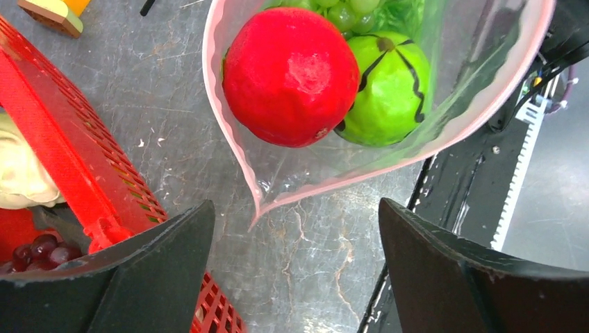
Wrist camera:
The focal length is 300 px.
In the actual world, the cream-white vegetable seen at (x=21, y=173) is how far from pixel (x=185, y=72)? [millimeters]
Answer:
approximately 230 mm
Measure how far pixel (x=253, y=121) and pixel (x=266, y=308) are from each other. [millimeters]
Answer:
approximately 284 mm
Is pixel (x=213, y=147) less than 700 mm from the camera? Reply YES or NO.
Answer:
YES
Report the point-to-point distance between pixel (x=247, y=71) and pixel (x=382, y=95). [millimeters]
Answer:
approximately 85 mm
